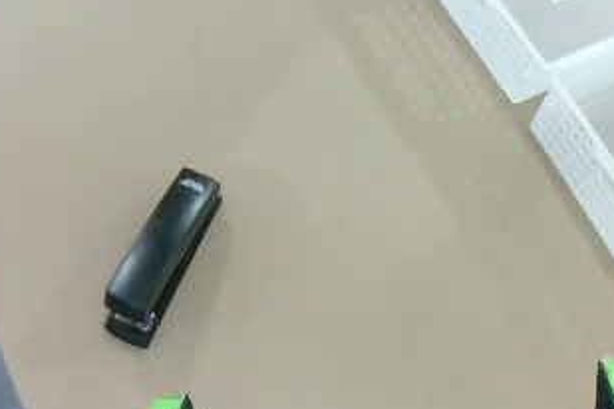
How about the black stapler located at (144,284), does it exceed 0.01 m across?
Yes.
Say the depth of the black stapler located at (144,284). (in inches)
16.5 in.
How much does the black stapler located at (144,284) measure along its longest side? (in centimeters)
12.0 cm.
